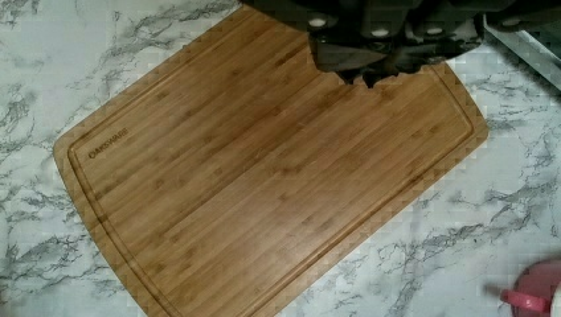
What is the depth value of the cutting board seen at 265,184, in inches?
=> 17.4 in.
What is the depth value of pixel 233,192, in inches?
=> 17.3 in.
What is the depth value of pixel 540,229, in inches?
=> 17.3 in.
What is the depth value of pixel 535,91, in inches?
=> 18.6 in.
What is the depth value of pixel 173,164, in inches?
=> 17.7 in.
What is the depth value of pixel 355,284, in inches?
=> 16.8 in.
